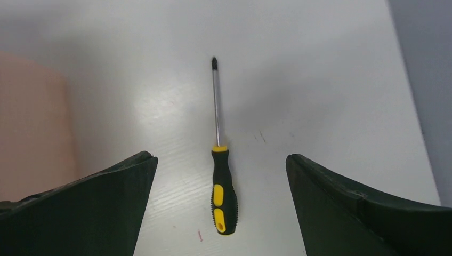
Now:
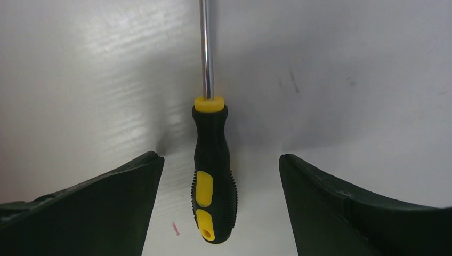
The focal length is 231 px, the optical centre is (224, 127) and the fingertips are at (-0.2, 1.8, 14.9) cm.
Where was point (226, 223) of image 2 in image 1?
[232, 219]
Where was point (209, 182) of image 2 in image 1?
[221, 190]
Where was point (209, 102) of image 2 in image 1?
[220, 147]
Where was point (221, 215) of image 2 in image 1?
[229, 214]
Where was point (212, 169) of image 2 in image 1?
[222, 182]
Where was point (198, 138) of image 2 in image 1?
[214, 166]
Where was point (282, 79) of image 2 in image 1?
[256, 134]
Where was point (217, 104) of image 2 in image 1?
[224, 148]
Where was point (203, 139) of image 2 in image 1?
[216, 166]
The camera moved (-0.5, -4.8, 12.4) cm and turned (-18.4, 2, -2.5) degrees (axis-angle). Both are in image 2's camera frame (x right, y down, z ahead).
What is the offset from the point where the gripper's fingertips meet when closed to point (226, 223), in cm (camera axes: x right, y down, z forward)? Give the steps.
Same point in image 1: (232, 219)
Lens distortion: small
Corrected for the turn = (232, 219) rotated by (18.4, -2, 2.5) degrees = (221, 140)
Disparity in y = 140 - 223 = -83 px
Pixels from centre = 140 - 127 = 13 px
Depth = (focal length * move down - pixels from centre * move ahead) / disparity = (231 * (-4.8) - 13 * 12.4) / (-83) = (-1108.8 - 161.2) / (-83) = -1270 / (-83) = 15.3 cm
Right of the camera = (x - centre x) * depth / focal length = (226 - 224) * 15.3 / 231 = 0.1 cm
Down from the camera = (y - centre y) * depth / focal length = (223 - 127) * 15.3 / 231 = 6.4 cm
From the fingertips = (right, down, depth) - fingertips = (0.1, 6.4, 15.3) - (-0.2, 1.8, 14.9) = (0.3, 4.6, 0.4) cm
Would the fingertips close on that exact spot? no
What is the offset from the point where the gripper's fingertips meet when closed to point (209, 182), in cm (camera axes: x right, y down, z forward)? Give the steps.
Same point in image 1: (221, 190)
Lens distortion: small
Corrected for the turn = (221, 190) rotated by (18.4, -2, 2.5) degrees = (212, 114)
Disparity in y = 114 - 182 = -68 px
Pixels from centre = 114 - 127 = -13 px
Depth = (focal length * move down - pixels from centre * move ahead) / disparity = (231 * (-4.8) - (-13) * 12.4) / (-68) = (-1108.8 - (-161.2)) / (-68) = -947.6 / (-68) = 13.9 cm
Right of the camera = (x - centre x) * depth / focal length = (209 - 224) * 13.9 / 231 = -0.9 cm
Down from the camera = (y - centre y) * depth / focal length = (182 - 127) * 13.9 / 231 = 3.3 cm
From the fingertips = (right, down, depth) - fingertips = (-0.9, 3.3, 13.9) - (-0.2, 1.8, 14.9) = (-0.7, 1.5, -1.0) cm
Would the fingertips close on that exact spot? yes
